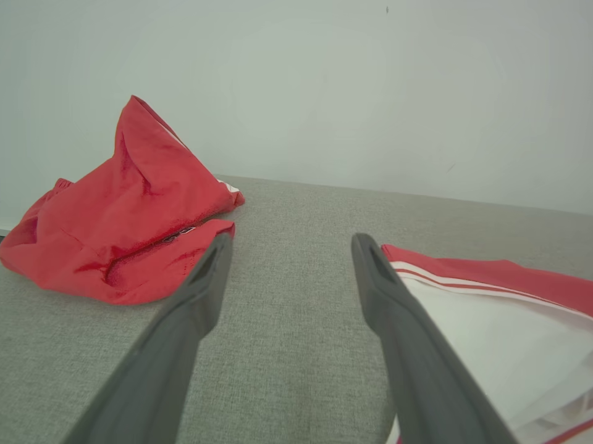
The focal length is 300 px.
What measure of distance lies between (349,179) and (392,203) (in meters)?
0.23

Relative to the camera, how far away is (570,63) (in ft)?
1.64

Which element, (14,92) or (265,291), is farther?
(14,92)

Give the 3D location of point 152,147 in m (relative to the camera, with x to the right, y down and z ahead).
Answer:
(-0.145, -0.075, 0.298)

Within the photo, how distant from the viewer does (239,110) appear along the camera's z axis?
564mm

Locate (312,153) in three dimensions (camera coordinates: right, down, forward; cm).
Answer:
(3.3, -13.6, 59.4)

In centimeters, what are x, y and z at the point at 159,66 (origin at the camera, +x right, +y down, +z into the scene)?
(-24.8, -28.3, 53.5)

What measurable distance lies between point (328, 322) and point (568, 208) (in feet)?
2.24

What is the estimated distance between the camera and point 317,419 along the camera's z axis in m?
0.16

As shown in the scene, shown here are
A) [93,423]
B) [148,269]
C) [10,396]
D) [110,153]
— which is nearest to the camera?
[93,423]

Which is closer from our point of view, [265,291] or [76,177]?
[265,291]

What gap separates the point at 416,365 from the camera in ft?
0.21

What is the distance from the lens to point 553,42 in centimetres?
48.6

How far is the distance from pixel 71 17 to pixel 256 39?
1.086ft

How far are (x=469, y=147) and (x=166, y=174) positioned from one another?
0.54 meters

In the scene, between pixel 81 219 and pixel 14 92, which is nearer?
pixel 81 219

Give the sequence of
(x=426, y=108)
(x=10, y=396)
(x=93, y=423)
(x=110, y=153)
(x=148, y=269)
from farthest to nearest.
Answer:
(x=110, y=153) > (x=426, y=108) > (x=148, y=269) > (x=10, y=396) > (x=93, y=423)

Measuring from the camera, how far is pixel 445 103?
540 mm

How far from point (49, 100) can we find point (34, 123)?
6.8 cm

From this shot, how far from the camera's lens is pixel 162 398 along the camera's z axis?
0.06 metres

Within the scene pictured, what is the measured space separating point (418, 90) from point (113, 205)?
0.51 meters

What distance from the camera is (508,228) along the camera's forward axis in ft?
1.19

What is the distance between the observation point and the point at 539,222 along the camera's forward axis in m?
0.39
